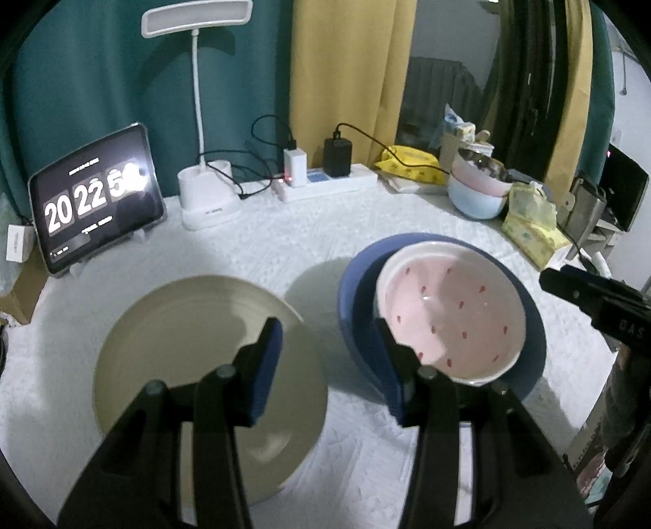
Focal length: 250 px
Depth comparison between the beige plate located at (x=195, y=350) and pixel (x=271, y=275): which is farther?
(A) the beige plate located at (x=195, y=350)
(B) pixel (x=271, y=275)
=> B
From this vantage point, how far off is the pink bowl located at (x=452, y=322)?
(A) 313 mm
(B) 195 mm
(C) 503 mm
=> B
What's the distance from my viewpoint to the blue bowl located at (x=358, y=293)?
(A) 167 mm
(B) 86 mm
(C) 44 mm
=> A
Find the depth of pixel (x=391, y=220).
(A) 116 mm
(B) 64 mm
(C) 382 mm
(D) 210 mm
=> C
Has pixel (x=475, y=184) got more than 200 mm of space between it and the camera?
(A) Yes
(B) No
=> A
